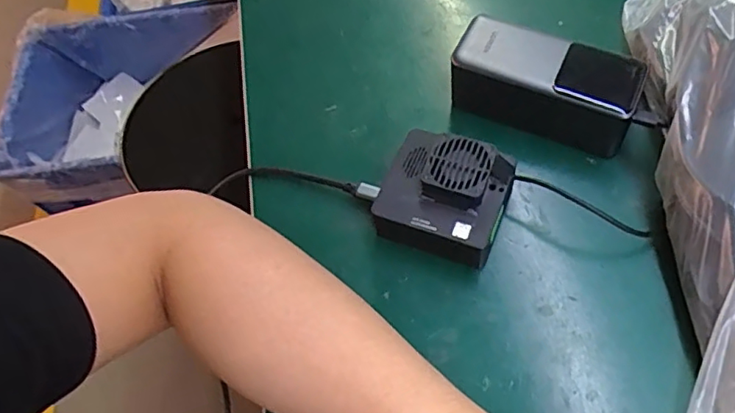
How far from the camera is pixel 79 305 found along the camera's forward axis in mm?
280

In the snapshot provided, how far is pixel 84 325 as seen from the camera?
0.280 meters

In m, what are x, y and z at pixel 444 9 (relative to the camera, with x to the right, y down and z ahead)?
(0.068, -0.172, 0.479)

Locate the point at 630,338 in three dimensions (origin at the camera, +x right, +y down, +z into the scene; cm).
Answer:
(16.1, 8.1, 32.4)

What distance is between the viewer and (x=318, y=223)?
0.392 meters

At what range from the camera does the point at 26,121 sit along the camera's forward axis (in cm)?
129.1

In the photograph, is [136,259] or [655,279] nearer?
[136,259]

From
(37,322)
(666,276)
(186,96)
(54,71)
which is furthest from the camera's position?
(54,71)

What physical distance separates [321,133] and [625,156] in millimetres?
226

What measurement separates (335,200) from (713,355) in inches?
9.95

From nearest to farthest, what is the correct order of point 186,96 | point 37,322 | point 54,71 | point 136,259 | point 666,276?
point 37,322, point 136,259, point 666,276, point 186,96, point 54,71

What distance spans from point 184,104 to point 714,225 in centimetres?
76.3

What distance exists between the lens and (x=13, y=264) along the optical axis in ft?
0.914

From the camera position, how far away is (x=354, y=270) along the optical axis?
0.374 m

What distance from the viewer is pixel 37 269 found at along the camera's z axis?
28.2cm

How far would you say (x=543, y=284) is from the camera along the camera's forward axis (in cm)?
34.7

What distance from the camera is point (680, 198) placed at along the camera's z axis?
1.047 feet

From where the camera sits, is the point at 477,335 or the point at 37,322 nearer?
the point at 37,322

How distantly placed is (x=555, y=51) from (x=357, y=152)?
15.8 centimetres

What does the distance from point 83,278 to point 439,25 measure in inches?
12.82

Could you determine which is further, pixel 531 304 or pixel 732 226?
pixel 531 304

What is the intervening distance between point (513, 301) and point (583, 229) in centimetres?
7.6

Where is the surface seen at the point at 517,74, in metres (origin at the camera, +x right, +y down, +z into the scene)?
(0.104, -0.091, 0.373)
